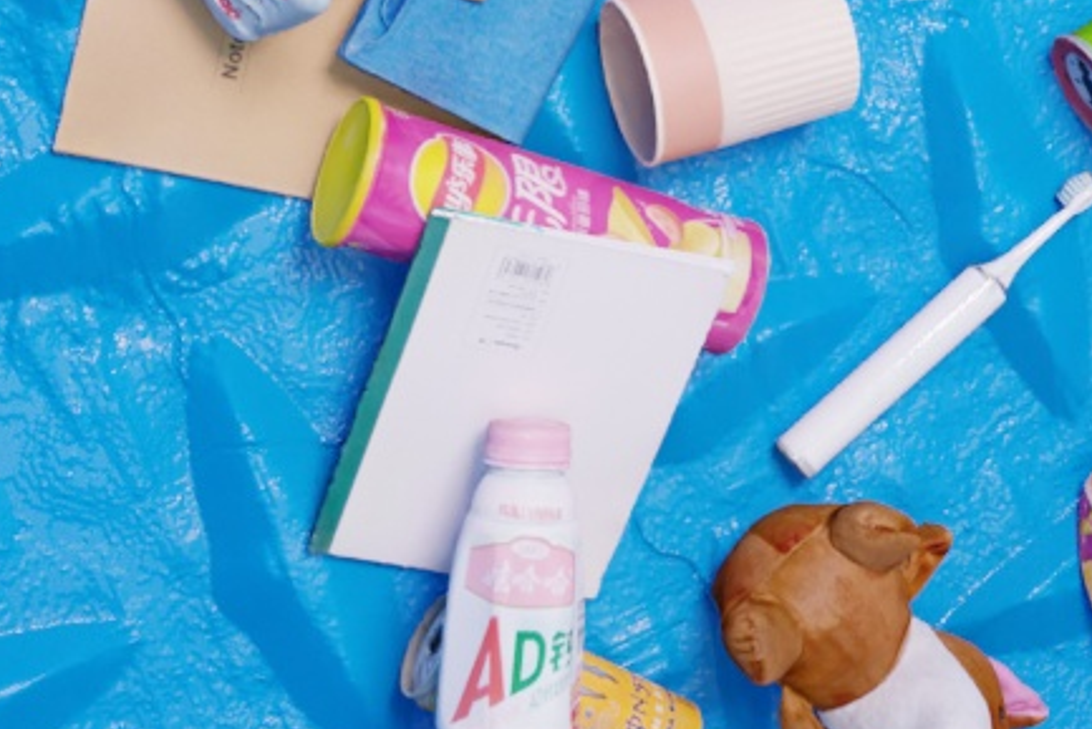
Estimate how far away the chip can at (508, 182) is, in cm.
110.1
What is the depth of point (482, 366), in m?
1.096
